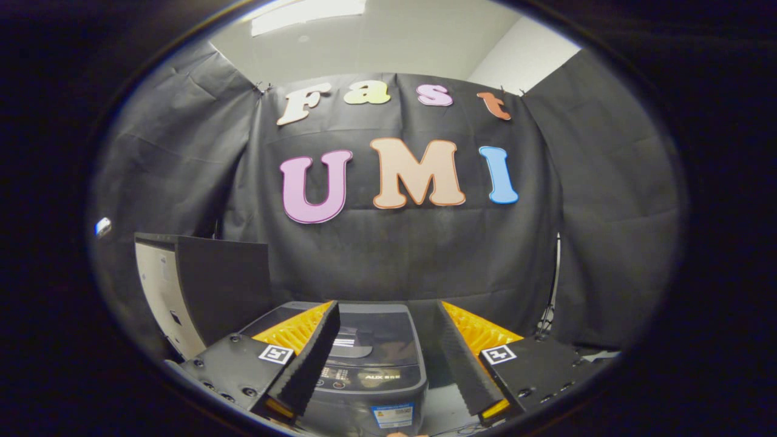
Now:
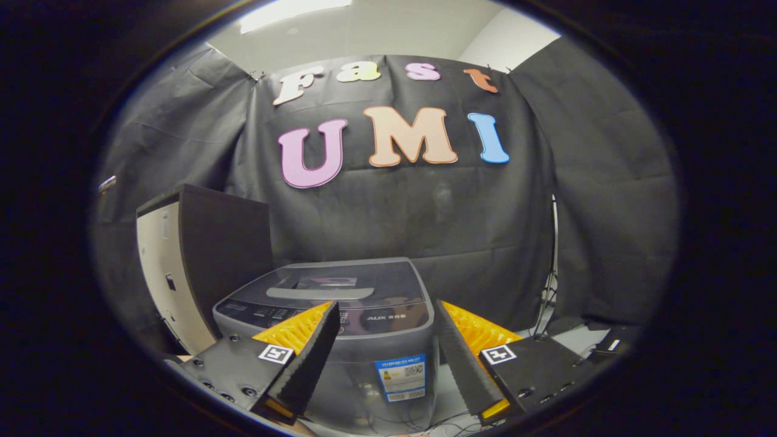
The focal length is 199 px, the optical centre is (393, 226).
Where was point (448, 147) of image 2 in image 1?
[456, 187]
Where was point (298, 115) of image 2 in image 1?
[302, 140]
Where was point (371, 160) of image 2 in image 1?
[375, 201]
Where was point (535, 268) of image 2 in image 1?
[533, 306]
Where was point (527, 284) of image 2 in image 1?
[523, 320]
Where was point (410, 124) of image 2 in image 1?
[418, 160]
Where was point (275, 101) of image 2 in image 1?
[279, 120]
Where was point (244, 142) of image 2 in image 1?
[246, 164]
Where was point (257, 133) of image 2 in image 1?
[259, 154]
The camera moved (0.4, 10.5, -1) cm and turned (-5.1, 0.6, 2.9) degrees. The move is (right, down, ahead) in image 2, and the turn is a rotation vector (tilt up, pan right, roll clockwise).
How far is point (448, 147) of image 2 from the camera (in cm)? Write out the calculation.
Match in image 1: (456, 187)
Lens distortion: too large to triangulate
Depth ~ 65.9 cm
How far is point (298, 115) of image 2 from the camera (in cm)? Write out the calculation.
Match in image 1: (302, 140)
Lens distortion: too large to triangulate
Depth ~ 66.0 cm
